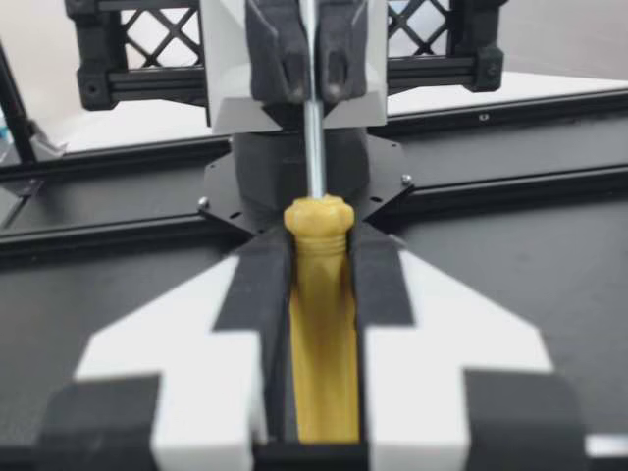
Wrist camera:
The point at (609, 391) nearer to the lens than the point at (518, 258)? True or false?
True.
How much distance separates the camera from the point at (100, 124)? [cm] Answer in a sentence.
The distance from the camera to the point at (100, 124) is 82 cm.
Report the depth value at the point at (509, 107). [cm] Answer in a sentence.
From the lens, the point at (509, 107) is about 75 cm away.
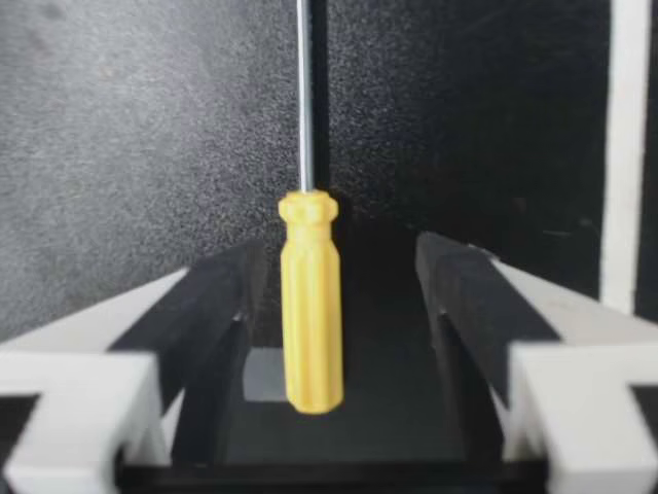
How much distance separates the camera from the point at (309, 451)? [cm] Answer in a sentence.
The distance from the camera to the point at (309, 451) is 22 cm.
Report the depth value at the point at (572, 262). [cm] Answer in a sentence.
From the lens, the point at (572, 262) is about 20 cm away.
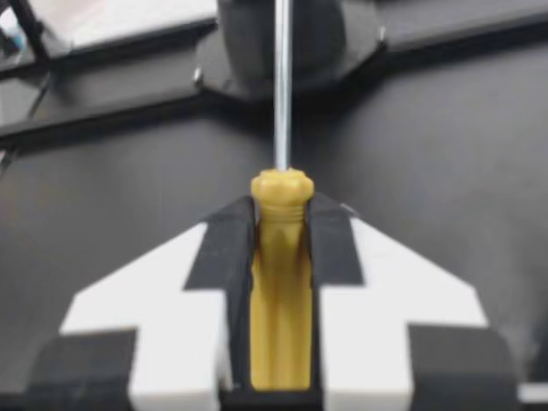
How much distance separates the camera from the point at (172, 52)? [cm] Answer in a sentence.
The distance from the camera to the point at (172, 52) is 72 cm.
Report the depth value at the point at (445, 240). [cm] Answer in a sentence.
From the lens, the point at (445, 240) is about 39 cm away.
